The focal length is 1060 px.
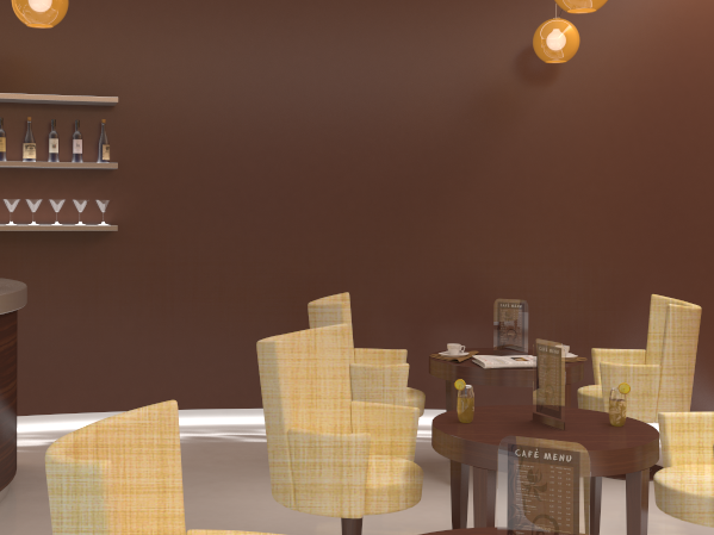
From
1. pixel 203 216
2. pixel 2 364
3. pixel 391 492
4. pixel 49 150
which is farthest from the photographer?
pixel 203 216

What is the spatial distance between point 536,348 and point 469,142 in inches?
136

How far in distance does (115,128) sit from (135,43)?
611 millimetres

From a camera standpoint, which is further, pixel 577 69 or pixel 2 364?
pixel 577 69

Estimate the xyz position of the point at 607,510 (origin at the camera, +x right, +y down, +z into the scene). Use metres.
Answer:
(1.27, 1.24, 5.56)

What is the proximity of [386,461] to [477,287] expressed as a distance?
10.6ft

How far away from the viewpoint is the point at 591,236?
7.55 m

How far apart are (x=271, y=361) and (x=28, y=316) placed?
3.53 m

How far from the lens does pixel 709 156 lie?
744 centimetres

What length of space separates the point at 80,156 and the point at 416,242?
7.98ft

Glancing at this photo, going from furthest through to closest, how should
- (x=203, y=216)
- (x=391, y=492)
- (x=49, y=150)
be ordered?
(x=203, y=216) > (x=49, y=150) > (x=391, y=492)

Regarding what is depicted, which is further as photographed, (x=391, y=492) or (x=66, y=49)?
(x=66, y=49)

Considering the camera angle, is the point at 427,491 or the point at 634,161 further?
the point at 634,161

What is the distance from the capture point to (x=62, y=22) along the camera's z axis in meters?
7.09

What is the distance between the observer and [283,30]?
24.4ft

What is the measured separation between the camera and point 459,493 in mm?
4538

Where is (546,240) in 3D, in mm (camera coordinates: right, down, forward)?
(1332, -197, 7572)

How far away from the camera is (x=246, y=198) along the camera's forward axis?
7477 millimetres

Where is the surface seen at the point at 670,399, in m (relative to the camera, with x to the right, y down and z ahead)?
(1.74, 0.73, 6.07)

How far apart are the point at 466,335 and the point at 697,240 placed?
1.72m

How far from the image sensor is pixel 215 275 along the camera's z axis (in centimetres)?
747

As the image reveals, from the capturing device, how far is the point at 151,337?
7.39 meters

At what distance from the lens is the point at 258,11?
7415 mm
